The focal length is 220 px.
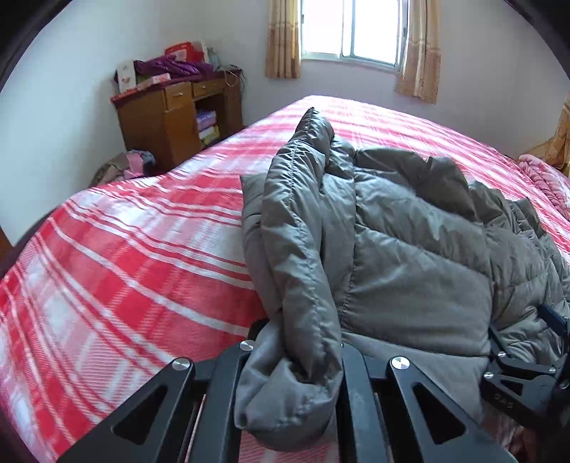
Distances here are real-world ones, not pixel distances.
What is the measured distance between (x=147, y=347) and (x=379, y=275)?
17.6cm

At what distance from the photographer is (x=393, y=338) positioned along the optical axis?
0.374ft

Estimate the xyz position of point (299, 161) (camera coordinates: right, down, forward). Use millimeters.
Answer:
(8, -56, 140)

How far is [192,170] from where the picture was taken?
353 millimetres

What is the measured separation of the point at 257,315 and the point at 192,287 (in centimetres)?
6.2

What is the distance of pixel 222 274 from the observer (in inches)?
7.24

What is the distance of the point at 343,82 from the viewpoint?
1609mm

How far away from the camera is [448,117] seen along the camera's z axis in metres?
1.427

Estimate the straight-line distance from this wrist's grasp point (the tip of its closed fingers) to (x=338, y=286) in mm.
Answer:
33

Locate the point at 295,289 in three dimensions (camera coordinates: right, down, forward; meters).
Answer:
(0.003, 0.018, 0.089)

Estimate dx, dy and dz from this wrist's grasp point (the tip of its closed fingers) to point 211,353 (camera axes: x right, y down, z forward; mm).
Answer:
(-54, 43, 7)

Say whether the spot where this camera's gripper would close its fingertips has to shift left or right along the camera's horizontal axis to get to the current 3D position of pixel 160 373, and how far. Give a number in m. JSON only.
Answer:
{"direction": "left", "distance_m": 0.043}

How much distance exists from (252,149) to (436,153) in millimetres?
509

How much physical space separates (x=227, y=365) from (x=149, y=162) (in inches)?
65.75

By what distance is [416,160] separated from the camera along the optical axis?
19.8 centimetres

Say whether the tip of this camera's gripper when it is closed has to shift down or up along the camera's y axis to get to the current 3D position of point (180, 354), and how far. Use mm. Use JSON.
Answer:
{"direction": "down", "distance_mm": 45}

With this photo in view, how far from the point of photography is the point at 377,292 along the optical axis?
129 mm

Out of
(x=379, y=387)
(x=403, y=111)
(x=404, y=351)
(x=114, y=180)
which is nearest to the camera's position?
(x=379, y=387)

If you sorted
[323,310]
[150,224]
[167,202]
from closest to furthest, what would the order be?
[323,310]
[150,224]
[167,202]

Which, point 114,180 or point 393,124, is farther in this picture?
point 114,180

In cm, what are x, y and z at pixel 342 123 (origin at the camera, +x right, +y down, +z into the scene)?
(17.3, -38.2, 60.1)

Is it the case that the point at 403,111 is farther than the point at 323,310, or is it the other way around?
the point at 403,111

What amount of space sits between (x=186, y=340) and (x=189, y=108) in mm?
1671

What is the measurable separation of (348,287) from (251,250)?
65 mm

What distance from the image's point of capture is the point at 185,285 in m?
0.174

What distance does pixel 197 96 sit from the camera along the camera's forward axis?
1306 mm
